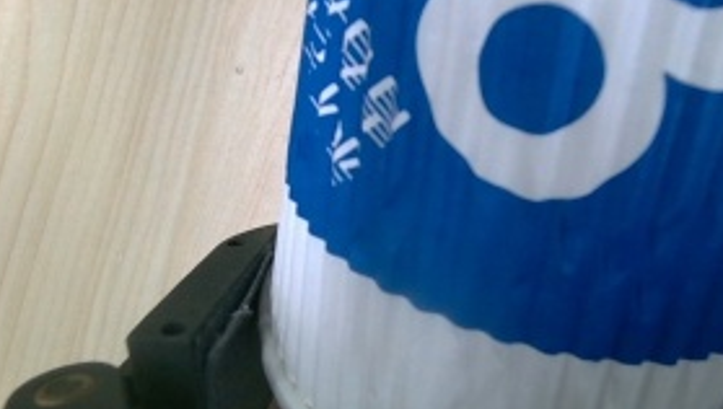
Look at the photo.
Seen from the camera, of point <682, 407> and point <133, 306> the further one is point <133, 306>.
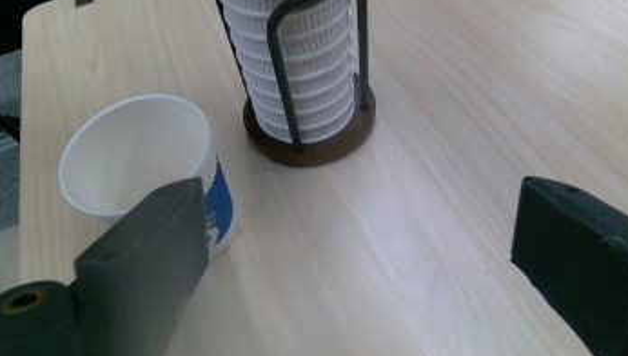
Seen from the camera, of point <382, 98> and point <461, 255> the further one is point <382, 98>.
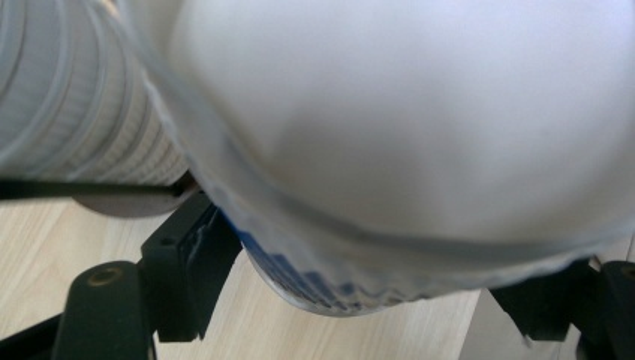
Seen from the camera, of point <105, 198> and point <11, 104> the further one is point <105, 198>.
